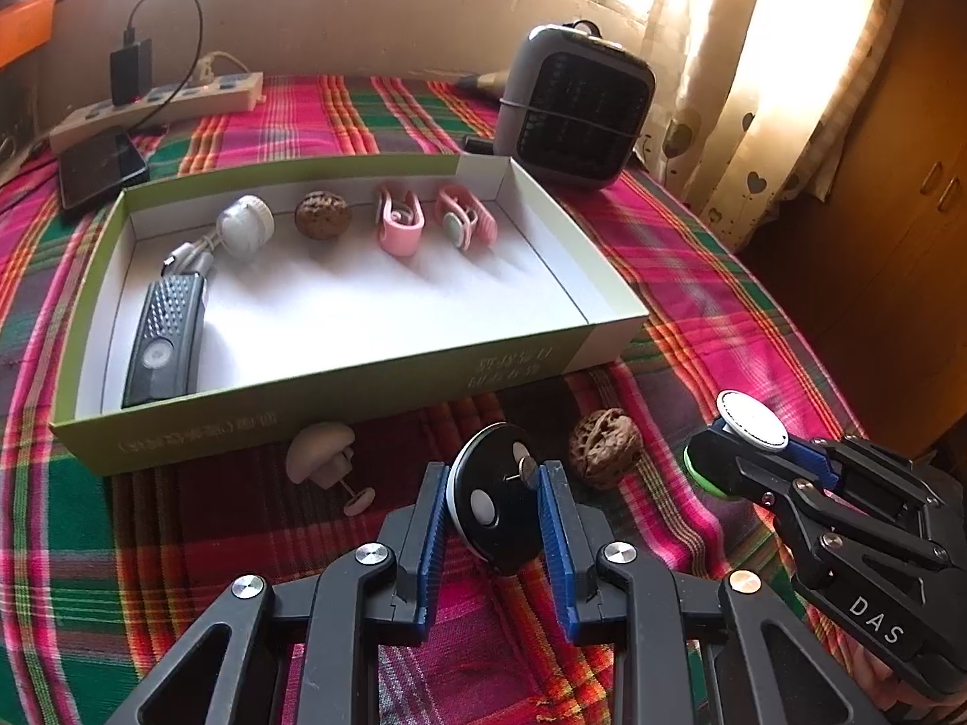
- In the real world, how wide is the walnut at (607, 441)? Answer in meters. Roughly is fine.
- The width across the walnut at (607, 441) works out to 0.03 m.
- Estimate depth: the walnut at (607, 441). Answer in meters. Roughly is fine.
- The camera is separated from the walnut at (607, 441) by 0.15 m.
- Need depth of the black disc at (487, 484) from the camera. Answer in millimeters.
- The black disc at (487, 484) is at a depth of 110 mm.
